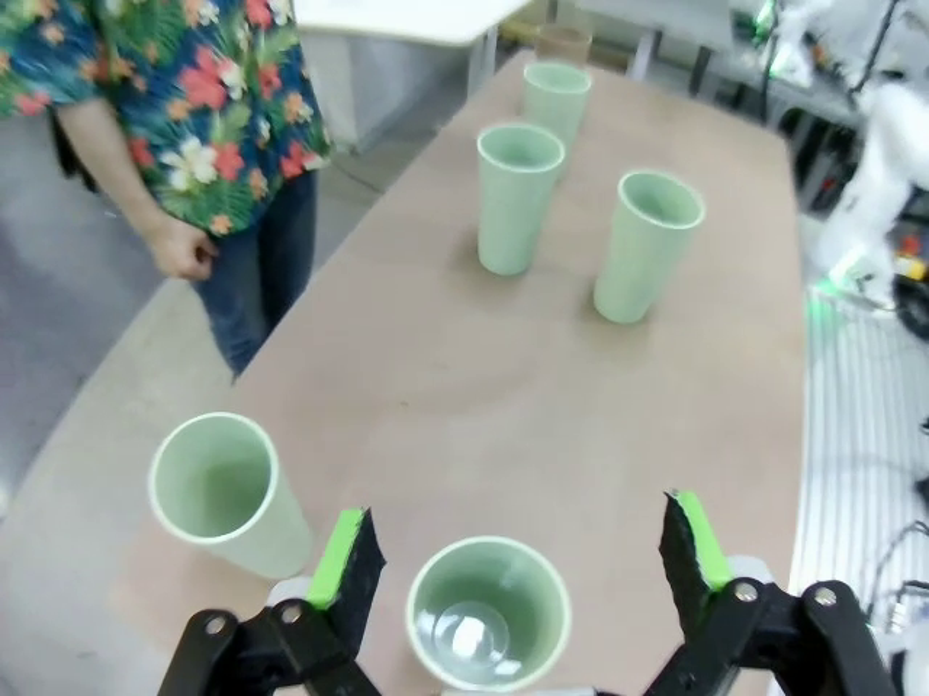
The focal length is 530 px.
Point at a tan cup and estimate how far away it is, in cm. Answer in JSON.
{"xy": [559, 42], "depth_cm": 70.0}
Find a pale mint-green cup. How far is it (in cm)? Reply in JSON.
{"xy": [488, 605], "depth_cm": 39.5}
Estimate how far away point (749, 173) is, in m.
0.809
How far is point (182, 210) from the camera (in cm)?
66.3
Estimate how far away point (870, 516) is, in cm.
60.0
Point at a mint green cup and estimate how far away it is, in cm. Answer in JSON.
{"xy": [504, 192], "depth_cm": 51.2}
